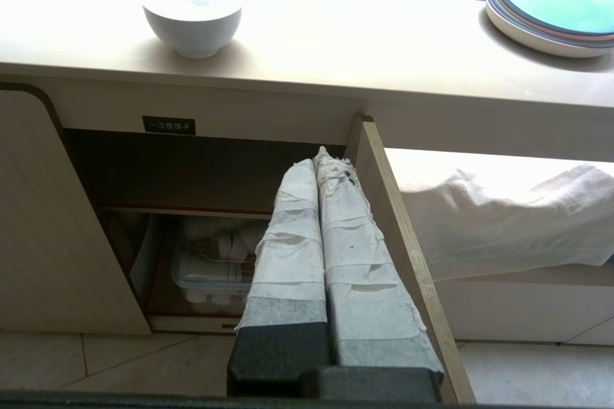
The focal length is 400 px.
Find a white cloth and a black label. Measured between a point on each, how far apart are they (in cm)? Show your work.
White cloth: pixel (533, 213), depth ≈ 80.5 cm
Black label: pixel (169, 125), depth ≈ 53.6 cm
Difference across the image ≈ 67.6 cm
Depth difference = 80.5 − 53.6 = 26.9 cm
Straight-line distance = √(difference across the image² + depth difference²) = √(67.6² + 26.9²) = 72.8 cm
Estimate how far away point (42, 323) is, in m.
1.065
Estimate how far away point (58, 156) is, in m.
0.559
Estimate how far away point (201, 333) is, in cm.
122.7
